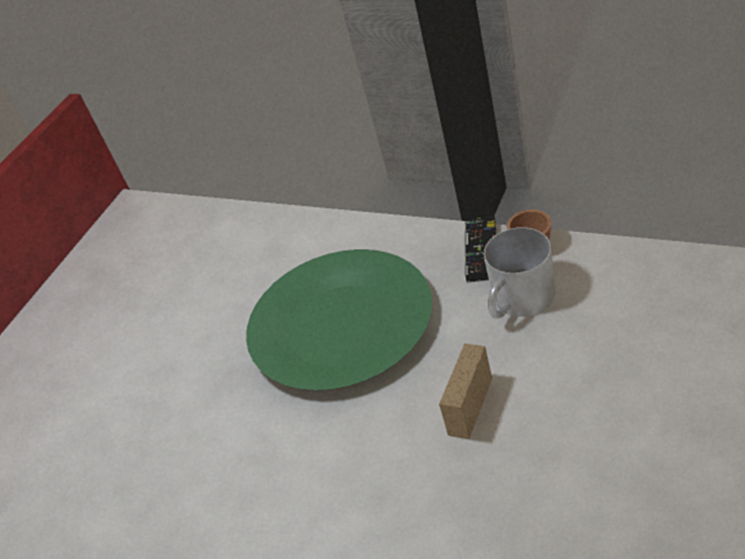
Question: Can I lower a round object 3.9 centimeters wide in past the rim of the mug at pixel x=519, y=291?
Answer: Yes.

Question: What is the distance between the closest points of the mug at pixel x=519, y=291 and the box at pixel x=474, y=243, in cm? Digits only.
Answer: 0.7

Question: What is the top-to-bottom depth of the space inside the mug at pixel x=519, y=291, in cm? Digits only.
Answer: 6.9

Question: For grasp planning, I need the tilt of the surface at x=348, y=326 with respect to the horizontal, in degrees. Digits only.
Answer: 0

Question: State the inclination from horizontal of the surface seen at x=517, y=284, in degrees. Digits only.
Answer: 89

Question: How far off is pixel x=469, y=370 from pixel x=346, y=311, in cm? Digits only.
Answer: 24.7

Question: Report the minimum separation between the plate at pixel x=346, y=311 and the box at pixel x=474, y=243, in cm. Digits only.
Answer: 5.0

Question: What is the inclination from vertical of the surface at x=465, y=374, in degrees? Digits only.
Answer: 89

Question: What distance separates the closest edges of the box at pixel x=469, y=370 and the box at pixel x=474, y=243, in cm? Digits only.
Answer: 15.8

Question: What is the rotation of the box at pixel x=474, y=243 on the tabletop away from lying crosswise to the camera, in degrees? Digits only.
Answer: 86

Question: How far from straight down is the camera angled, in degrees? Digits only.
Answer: 48

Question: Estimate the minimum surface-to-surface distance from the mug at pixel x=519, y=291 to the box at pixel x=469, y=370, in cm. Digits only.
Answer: 6.6

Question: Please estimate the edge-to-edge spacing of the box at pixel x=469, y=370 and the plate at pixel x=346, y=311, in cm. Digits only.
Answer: 7.6

